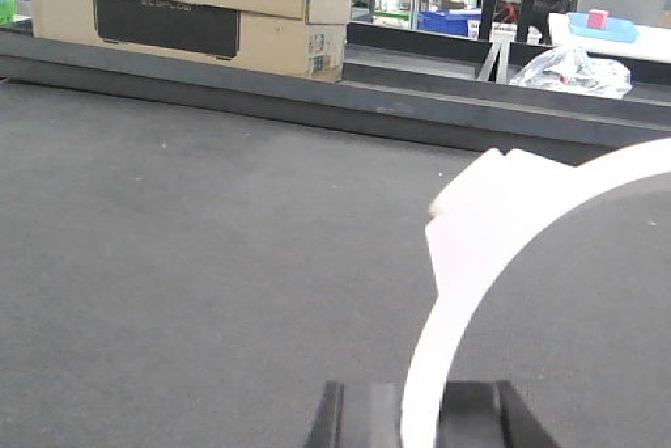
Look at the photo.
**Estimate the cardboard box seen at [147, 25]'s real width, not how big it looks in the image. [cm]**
8.7 cm

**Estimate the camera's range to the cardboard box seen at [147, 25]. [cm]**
106.0 cm

